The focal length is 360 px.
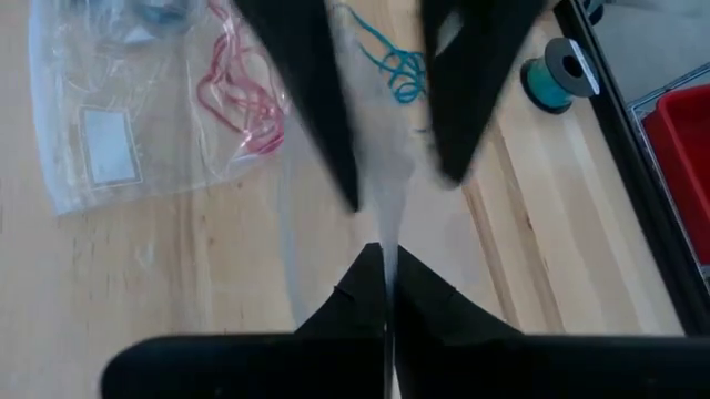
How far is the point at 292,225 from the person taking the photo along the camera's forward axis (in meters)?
0.247

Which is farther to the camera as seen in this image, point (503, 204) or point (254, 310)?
point (503, 204)

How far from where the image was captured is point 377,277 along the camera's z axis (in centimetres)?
7.9

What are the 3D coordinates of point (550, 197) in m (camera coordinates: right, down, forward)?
(0.183, 0.000, 0.334)

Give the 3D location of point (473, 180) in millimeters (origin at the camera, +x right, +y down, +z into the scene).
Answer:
(102, -16, 310)

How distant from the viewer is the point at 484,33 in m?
0.084

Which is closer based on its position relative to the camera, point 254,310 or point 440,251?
point 254,310

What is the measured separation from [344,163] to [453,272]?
215mm

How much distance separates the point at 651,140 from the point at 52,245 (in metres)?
1.653

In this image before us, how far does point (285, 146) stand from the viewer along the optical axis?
0.861 ft

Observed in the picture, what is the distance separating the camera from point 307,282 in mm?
239

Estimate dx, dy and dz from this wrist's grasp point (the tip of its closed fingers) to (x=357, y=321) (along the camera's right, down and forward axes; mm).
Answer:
(-10, 2, -48)

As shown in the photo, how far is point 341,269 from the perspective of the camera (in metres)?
0.249

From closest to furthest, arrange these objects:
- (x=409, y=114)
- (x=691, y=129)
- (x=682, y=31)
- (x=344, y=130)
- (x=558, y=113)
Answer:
(x=344, y=130) → (x=409, y=114) → (x=558, y=113) → (x=691, y=129) → (x=682, y=31)

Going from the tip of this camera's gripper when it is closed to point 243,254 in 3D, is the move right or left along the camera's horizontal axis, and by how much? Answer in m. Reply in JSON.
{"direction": "left", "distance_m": 0.081}

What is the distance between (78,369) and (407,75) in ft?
1.006

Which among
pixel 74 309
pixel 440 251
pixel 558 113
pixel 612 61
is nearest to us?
pixel 74 309

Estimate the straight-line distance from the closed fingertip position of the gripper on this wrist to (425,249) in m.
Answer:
0.172

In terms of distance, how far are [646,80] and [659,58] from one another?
243 mm

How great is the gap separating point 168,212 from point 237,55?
126mm

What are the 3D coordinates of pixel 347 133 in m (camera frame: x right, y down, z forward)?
(-0.001, -0.015, 0.084)

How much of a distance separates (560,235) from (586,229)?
0.034 m

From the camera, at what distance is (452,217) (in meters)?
0.291

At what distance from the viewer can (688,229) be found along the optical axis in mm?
1187

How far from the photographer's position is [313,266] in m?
0.243

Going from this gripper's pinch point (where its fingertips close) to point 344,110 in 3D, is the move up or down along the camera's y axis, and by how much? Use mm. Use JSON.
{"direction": "up", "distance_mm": 38}

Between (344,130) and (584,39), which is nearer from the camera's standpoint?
(344,130)
